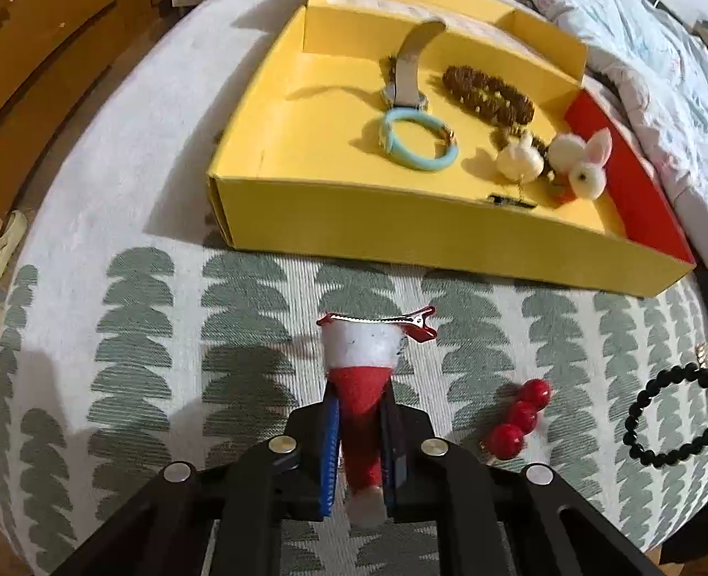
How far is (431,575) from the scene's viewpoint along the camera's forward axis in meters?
0.125

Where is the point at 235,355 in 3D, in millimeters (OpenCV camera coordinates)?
(-58, 33, 159)

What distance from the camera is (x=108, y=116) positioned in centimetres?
22.5

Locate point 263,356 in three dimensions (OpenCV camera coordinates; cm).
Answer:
(-4.4, 3.4, 16.2)

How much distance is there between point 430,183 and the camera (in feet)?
0.700

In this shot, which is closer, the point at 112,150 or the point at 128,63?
the point at 112,150

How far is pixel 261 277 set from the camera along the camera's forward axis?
7.00 inches

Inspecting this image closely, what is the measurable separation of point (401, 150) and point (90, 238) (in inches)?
8.28

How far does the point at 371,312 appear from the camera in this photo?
0.185m

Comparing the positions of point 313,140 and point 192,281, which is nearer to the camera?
point 192,281

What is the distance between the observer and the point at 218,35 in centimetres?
27.9

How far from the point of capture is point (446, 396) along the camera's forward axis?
0.172 meters

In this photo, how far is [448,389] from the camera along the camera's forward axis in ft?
0.570

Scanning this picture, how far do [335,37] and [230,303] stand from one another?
0.923 ft

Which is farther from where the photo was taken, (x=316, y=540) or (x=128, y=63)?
(x=128, y=63)

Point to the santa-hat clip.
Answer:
(366, 376)

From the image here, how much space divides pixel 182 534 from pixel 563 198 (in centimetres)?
28.9

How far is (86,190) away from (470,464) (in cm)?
27.7
